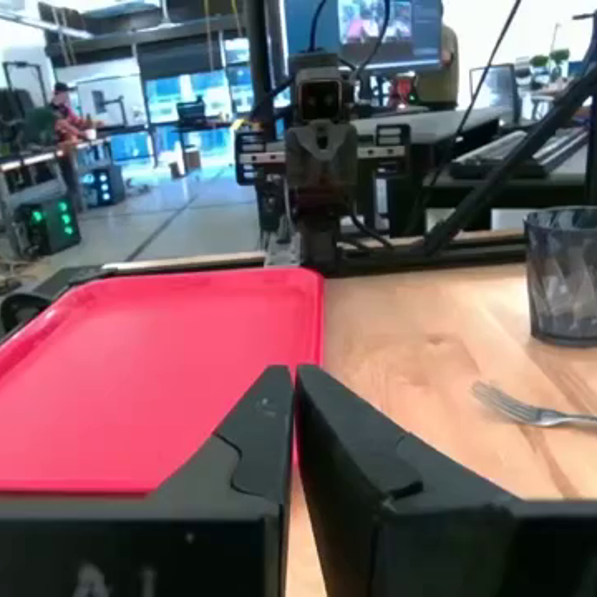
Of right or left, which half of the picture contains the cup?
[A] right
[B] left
[A] right
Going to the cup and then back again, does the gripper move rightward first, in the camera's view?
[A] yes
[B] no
[A] yes
